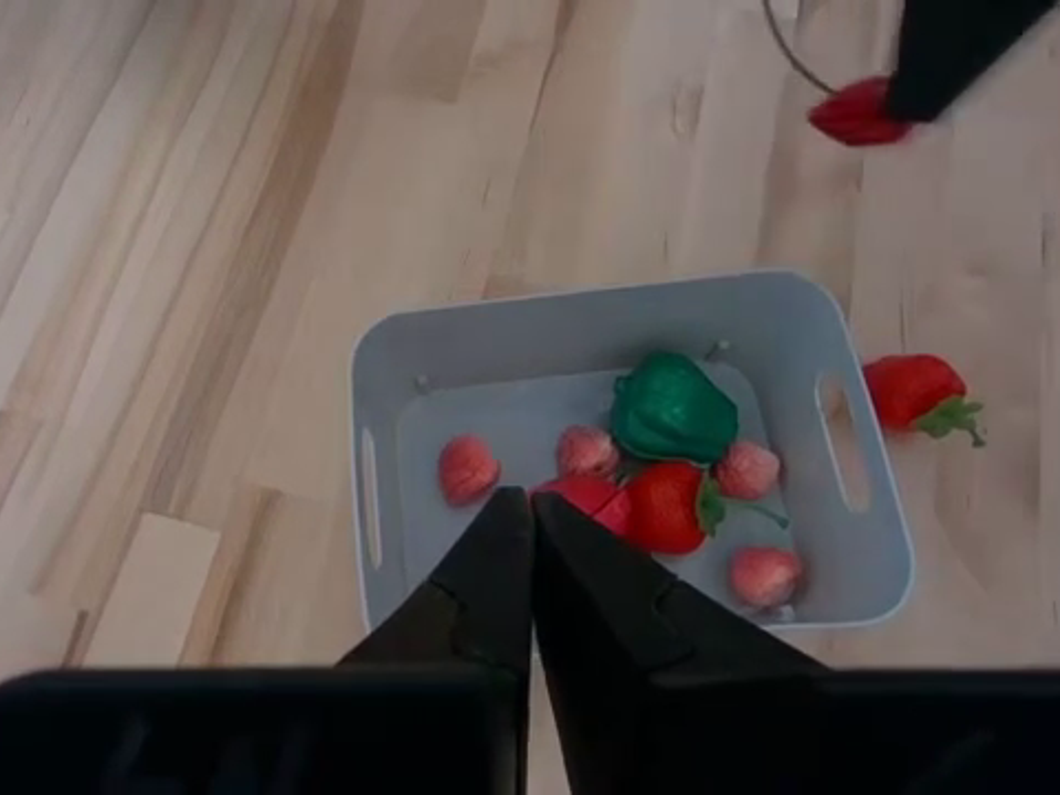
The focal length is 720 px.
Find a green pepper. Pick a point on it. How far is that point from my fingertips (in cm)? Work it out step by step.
Where the fingertips would meet: pixel (529, 529), depth ≈ 11.0 cm
Green pepper: pixel (674, 416), depth ≈ 30.8 cm
Ahead = object depth - fingertip depth = 30.8 - 11.0 = 19.8 cm
Right of the fingertips ≈ 8.1 cm
Down from the fingertips ≈ -1.4 cm
Distance = √(ahead² + right² + down²) = √(19.8² + 8.1² + (-1.4)²) = 21.4 cm
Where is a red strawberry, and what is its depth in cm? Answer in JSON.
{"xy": [851, 120], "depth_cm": 20.3}
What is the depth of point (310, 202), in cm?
40.2
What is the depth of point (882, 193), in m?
0.392
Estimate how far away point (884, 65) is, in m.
0.422
